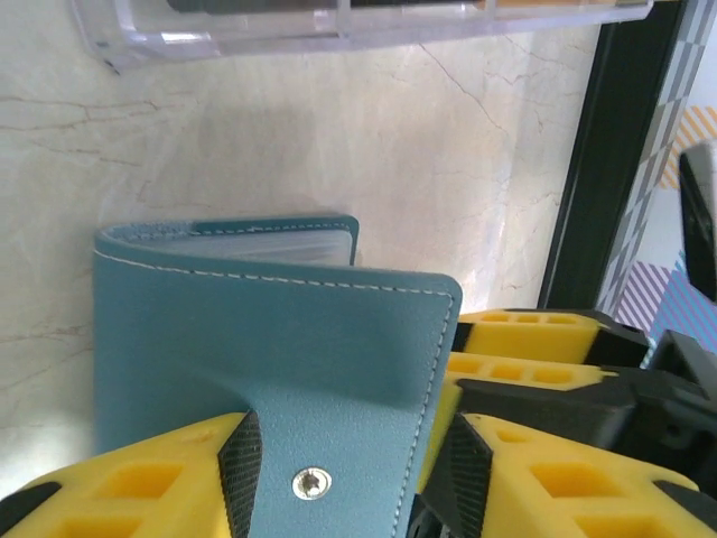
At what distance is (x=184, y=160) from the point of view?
0.10m

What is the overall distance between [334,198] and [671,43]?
267 millimetres

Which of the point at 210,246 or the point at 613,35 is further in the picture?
the point at 613,35

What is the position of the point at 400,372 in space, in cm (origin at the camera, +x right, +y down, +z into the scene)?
(1.0, 2.1, 8.9)

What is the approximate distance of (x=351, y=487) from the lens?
9.9cm

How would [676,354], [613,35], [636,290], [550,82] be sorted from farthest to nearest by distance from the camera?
[636,290] > [613,35] > [550,82] > [676,354]

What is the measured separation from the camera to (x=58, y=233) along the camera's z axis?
0.272 feet

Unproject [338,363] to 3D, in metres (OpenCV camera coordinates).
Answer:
(-0.003, 0.019, 0.088)

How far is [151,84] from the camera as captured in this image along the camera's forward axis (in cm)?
8.7

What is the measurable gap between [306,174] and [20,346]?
7.9 cm

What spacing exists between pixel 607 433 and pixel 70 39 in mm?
131

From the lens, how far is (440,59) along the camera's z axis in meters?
0.16

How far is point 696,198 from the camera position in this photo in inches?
4.90

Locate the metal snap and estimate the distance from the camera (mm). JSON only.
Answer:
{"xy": [312, 484], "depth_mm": 98}

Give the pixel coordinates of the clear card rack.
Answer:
(337, 27)

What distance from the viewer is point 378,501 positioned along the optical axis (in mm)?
100

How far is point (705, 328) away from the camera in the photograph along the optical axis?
0.49 meters

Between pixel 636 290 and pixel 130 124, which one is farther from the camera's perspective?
pixel 636 290

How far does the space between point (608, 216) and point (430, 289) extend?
0.971 ft
